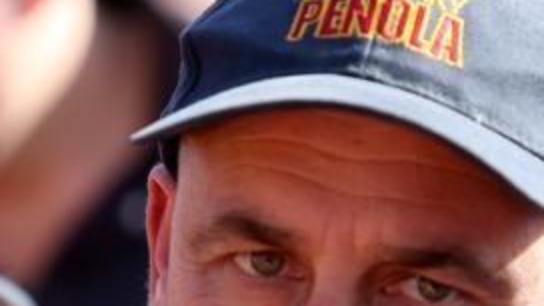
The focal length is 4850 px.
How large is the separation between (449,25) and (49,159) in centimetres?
491

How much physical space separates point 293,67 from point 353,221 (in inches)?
5.7

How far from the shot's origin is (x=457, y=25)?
161 inches

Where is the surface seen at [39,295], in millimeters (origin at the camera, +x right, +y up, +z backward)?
(-424, -258, -8833)

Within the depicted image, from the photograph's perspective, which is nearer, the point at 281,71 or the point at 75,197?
the point at 281,71

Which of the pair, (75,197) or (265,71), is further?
(75,197)

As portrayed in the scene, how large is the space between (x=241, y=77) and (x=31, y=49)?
466 cm

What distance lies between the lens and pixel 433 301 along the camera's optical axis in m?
4.06

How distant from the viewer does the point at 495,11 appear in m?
4.10

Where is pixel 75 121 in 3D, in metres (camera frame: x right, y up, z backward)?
(-0.36, 0.06, -8.94)

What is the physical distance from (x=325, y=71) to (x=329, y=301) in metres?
0.19

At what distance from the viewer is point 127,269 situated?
870 centimetres

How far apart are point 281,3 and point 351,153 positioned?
6.4 inches

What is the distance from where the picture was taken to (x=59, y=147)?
29.4 ft

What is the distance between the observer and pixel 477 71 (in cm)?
406

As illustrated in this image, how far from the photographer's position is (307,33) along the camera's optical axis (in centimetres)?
412

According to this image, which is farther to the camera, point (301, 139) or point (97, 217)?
point (97, 217)

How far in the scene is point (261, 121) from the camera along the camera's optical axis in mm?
4103

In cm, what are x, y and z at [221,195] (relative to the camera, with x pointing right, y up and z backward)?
(-4, -4, -416)

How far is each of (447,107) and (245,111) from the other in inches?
6.6

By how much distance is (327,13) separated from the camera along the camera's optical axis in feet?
13.5
